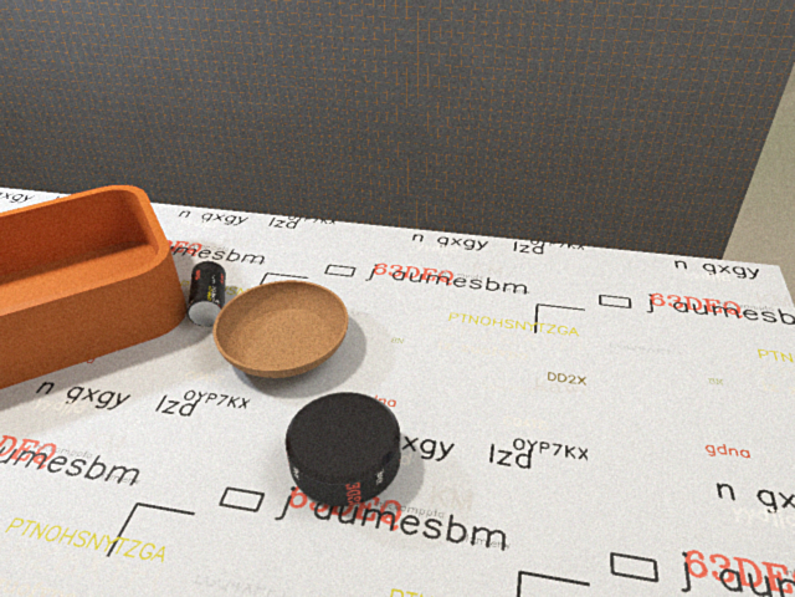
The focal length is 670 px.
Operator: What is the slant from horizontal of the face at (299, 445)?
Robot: 0°
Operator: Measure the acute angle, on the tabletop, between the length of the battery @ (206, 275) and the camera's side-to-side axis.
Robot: 81°
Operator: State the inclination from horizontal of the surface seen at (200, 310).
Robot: 90°
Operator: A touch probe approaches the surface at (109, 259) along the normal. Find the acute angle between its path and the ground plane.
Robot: 90°
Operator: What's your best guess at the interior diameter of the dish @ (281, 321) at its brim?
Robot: 114mm
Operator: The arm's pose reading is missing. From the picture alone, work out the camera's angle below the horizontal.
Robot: 40°
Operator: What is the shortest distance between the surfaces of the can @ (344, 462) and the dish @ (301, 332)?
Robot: 41mm
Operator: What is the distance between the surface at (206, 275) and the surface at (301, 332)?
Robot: 110mm
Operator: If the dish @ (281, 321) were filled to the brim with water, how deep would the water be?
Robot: 22mm
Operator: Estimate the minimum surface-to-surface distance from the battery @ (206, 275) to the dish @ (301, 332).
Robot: 7mm
